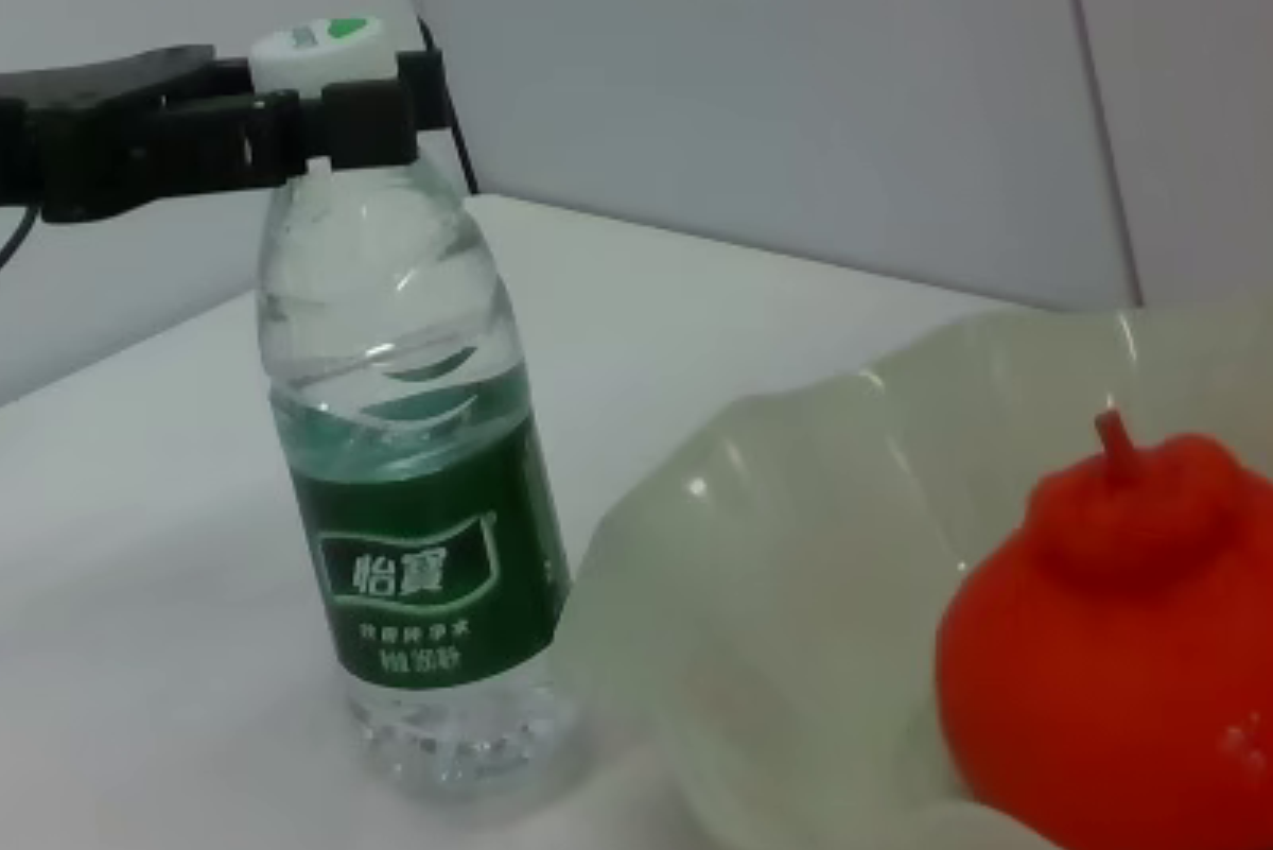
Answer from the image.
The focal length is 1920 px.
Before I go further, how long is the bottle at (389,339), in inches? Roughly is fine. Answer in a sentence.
The span of the bottle at (389,339) along its longest direction is 6 inches.

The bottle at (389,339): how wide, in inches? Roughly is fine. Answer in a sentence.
The true width of the bottle at (389,339) is 2 inches.

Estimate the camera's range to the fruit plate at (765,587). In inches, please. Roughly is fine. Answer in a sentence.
The range from the camera to the fruit plate at (765,587) is 18 inches.

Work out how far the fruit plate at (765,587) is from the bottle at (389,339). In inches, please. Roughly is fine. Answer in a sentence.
The real-world distance between the fruit plate at (765,587) and the bottle at (389,339) is approximately 5 inches.

